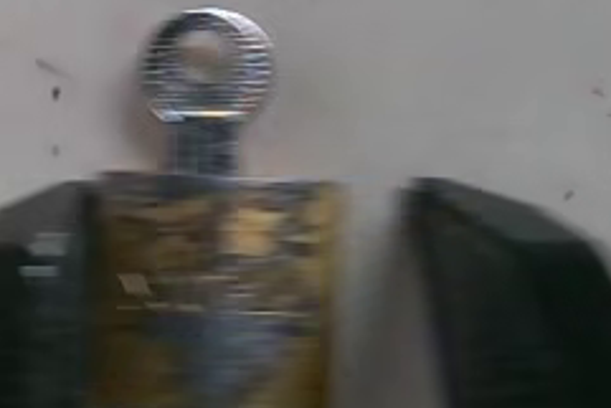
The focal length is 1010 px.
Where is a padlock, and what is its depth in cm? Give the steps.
Position in the image: (216, 274)
Endpoints: (95, 305), (333, 319)
Apparent size = √((333 − 95)² + (319 − 305)²) = 238 px
Real size ≈ 2.4 cm
Depth = focal length × real size ÷ apparent size = 1010 × 2.4 ÷ 238 = 10.2 cm
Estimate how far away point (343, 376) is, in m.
0.096
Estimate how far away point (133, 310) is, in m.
0.103
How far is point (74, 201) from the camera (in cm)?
10.4
